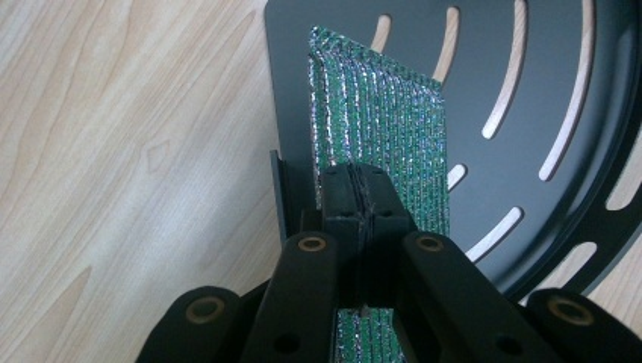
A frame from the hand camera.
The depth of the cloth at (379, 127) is 14.5 centimeters.
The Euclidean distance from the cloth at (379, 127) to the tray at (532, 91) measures 11.0 centimeters.
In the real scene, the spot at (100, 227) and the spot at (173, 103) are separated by 8.2 centimeters, point to point.
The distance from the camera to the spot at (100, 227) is 18.6 centimeters.
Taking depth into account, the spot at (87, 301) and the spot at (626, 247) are 27.4 centimeters apart.
